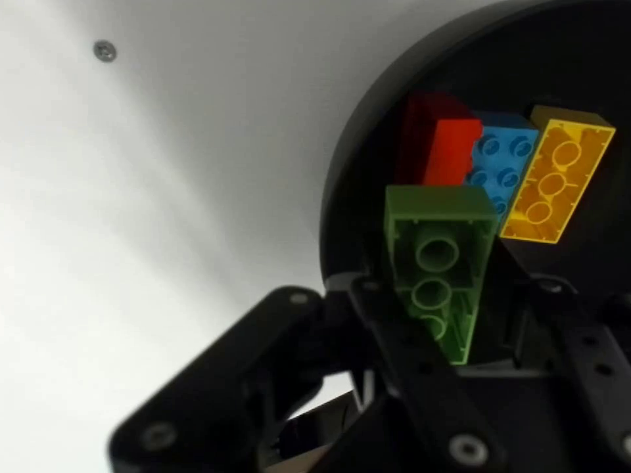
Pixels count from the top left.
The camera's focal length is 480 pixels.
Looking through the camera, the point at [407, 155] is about 195 millimeters away.
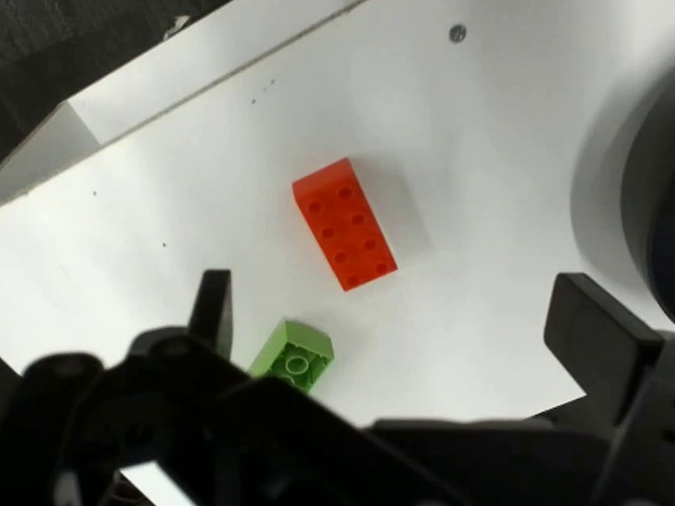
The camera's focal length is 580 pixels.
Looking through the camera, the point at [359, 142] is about 297 millimeters away.
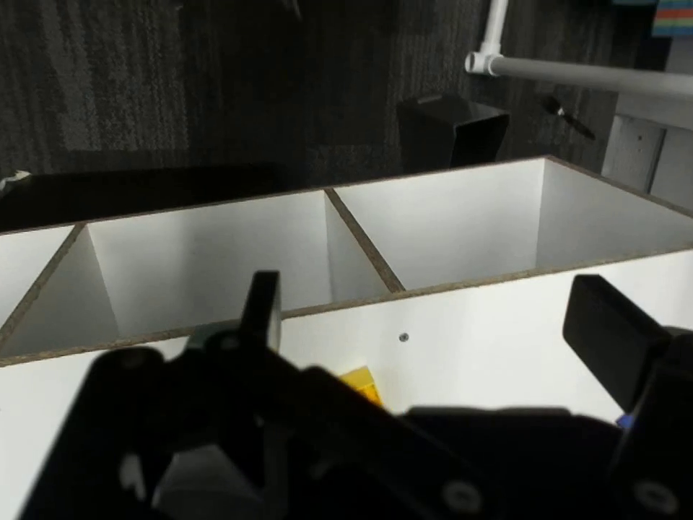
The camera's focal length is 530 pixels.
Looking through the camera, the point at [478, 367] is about 453 millimeters away.
